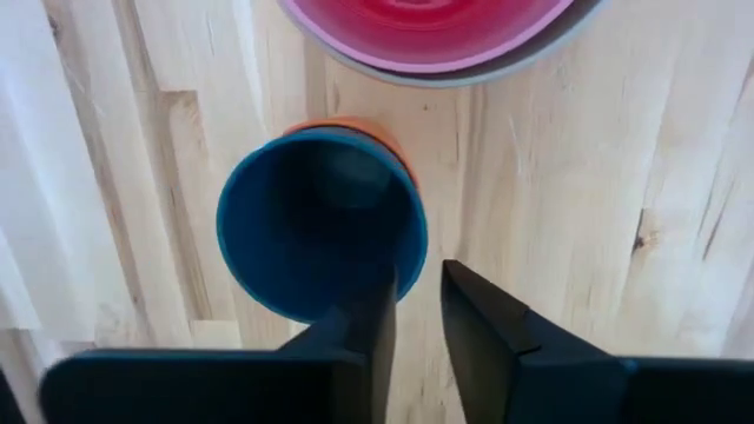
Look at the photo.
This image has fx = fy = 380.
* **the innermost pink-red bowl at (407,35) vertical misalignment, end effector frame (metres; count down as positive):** -0.08
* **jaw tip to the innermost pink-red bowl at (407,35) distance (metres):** 0.13
